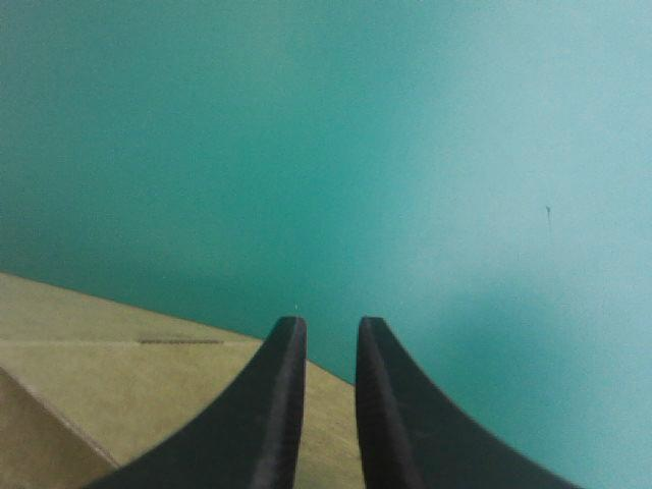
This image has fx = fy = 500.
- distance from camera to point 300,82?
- 315 mm.
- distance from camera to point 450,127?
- 279 mm.
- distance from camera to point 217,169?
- 327 mm.
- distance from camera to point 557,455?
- 241 mm.
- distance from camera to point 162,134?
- 345 mm.
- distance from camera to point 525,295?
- 255 mm.
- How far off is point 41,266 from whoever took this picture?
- 370 mm.
